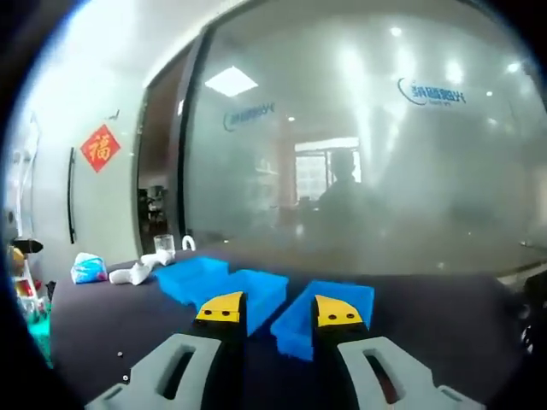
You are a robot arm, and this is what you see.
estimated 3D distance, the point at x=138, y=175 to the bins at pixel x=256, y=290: 63.3 in
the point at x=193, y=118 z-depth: 29.4 in
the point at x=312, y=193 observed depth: 20.3 in
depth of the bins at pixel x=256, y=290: 14.8 in
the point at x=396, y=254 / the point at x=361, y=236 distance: 4.6 in
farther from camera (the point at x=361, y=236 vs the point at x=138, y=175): the point at x=138, y=175
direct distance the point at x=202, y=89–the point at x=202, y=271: 34.1 in
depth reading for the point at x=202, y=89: 28.2 in
